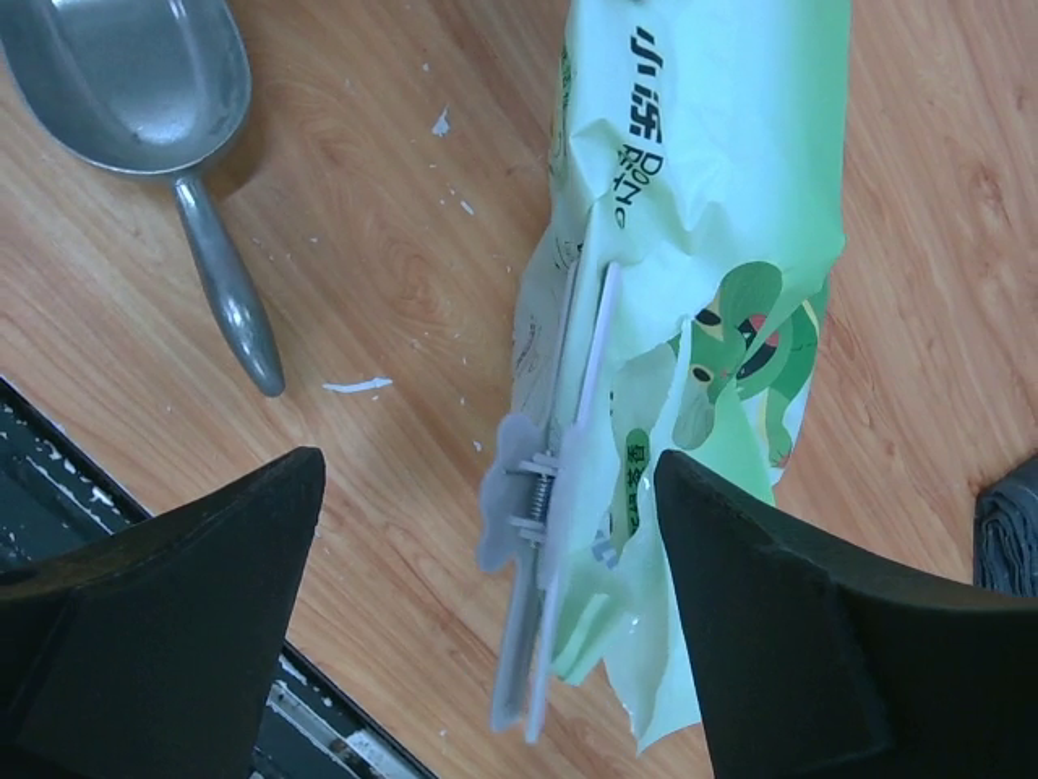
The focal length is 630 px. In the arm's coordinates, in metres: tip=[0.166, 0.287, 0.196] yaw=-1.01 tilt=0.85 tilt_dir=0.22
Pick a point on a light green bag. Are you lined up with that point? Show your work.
Light green bag: at (698, 150)
Where the gripper would land, going straight down: (371, 397)
Error right in the image ≈ 0.076 m
Error up in the image ≈ 0.087 m
Image right, in the arm's axes = (cos(yaw), sin(yaw)) = (cos(-1.01), sin(-1.01)) = (0.532, -0.847)
Image up, in the arm's axes = (-sin(yaw), cos(yaw)) = (0.847, 0.532)
Move = error right · image right + error up · image up = 0.076 · (0.532, -0.847) + 0.087 · (0.847, 0.532) = (0.114, -0.018) m
New position = tip + move = (0.166, 0.287) + (0.114, -0.018) = (0.280, 0.269) m
Length of the move = √(0.114² + (-0.018)²) = 0.115 m
Lined up (within 0.02 m)? 0.115 ≥ 0.02, so no
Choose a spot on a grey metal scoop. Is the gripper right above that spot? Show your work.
Grey metal scoop: at (138, 85)
Where the gripper would land, going straight down: (371, 397)
Error right in the image ≈ -0.098 m
Error up in the image ≈ 0.137 m
Image right, in the arm's axes = (cos(yaw), sin(yaw)) = (cos(-1.01), sin(-1.01)) = (0.532, -0.847)
Image up, in the arm's axes = (-sin(yaw), cos(yaw)) = (0.847, 0.532)
Move = error right · image right + error up · image up = -0.098 · (0.532, -0.847) + 0.137 · (0.847, 0.532) = (0.064, 0.156) m
New position = tip + move = (0.166, 0.287) + (0.064, 0.156) = (0.230, 0.443) m
Length of the move = √(0.064² + 0.156²) = 0.169 m
Lined up (within 0.02 m)? 0.169 ≥ 0.02, so no
